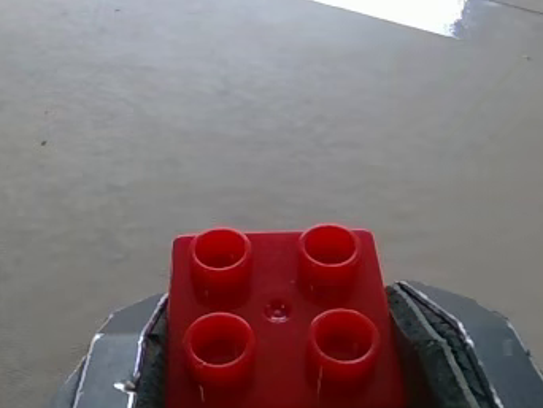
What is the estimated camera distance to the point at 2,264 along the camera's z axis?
0.455ft

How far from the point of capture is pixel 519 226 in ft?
0.49

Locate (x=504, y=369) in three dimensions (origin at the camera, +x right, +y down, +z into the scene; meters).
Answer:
(0.025, 0.018, 0.068)

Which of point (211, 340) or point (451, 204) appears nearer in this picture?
point (211, 340)

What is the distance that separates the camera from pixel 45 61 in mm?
203

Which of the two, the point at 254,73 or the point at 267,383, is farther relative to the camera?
the point at 254,73

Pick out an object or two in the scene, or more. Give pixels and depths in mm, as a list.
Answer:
- red cube [278,369]: 78 mm

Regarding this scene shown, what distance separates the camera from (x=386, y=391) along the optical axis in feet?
0.25

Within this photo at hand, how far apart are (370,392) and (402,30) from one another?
16.7 centimetres

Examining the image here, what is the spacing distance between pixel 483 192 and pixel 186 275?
95 millimetres

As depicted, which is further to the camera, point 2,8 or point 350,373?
point 2,8

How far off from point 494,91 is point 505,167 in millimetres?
36

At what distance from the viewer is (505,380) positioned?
2.62 inches

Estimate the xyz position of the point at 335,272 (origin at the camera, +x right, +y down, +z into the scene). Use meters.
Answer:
(0.008, 0.009, 0.084)

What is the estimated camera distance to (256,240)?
92 mm

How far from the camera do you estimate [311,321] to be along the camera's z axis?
83 mm

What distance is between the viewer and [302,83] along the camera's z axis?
0.635 feet

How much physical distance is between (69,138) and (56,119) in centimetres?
1.1
